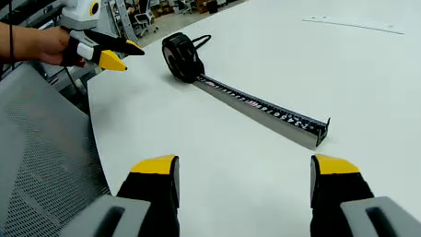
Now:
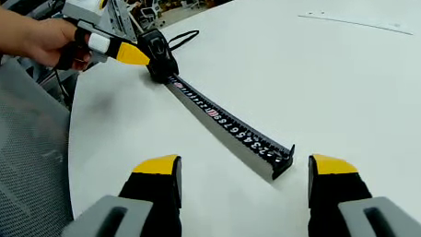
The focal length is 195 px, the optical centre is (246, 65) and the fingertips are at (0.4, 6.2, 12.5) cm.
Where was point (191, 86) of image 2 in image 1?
[222, 83]
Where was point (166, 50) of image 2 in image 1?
[194, 52]
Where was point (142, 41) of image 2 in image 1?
[170, 44]
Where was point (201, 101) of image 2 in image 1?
[238, 96]
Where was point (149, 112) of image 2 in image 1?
[180, 110]
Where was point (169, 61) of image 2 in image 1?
[197, 62]
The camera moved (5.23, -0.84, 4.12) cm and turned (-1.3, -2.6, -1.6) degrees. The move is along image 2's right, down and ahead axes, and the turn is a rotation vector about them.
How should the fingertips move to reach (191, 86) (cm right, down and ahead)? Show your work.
Match in image 1: (222, 83)
Lens distortion: small
Without the rotation = (222, 83) rotated by (1.3, 2.6, 1.6) degrees = (231, 78)
Parallax in x = 231 - 191 = 40 px
Pixels from centre = 231 - 246 = -15 px
Depth = (focal length · move right - pixels from centre · move ahead) / parallax = (195 · 5.23 - (-15) · 4.12) / 40 = (1019.85 - (-61.8)) / 40 = 1081.65 / 40 = 27.0 cm
Right of the camera ≈ -7.9 cm
Down from the camera ≈ 2.9 cm
Offset = (right, down, depth) - fingertips = (-7.9, 2.9, 27.0) - (0.4, 6.2, 12.5) = (-8.3, -3.3, 14.5) cm
Between the fingers? no
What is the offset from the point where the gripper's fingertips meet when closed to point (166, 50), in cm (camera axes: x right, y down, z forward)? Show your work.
Match in image 1: (194, 52)
Lens distortion: too large to triangulate
Estimated depth ≈ 30.3 cm
Right of the camera ≈ -13.3 cm
Down from the camera ≈ -2.6 cm
Offset = (right, down, depth) - fingertips = (-13.3, -2.6, 30.3) - (0.4, 6.2, 12.5) = (-13.7, -8.8, 17.8) cm
Between the fingers? no
